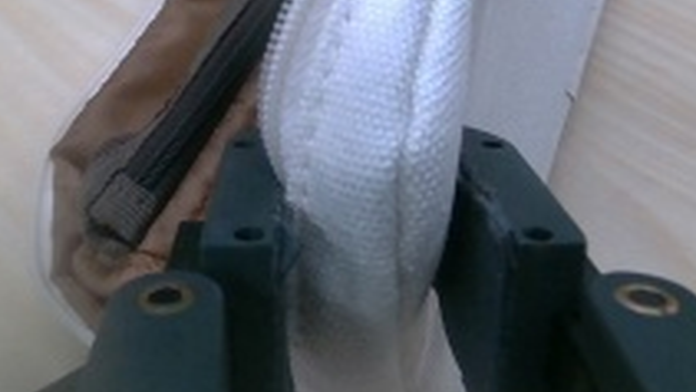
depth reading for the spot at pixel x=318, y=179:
8.7cm
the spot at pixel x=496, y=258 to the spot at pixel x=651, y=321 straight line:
1.6cm
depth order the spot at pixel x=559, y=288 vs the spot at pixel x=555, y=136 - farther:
the spot at pixel x=555, y=136
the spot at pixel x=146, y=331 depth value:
6.6cm
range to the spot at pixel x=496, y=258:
7.9cm
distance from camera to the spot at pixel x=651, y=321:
7.1cm
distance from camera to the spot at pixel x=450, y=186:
8.9cm
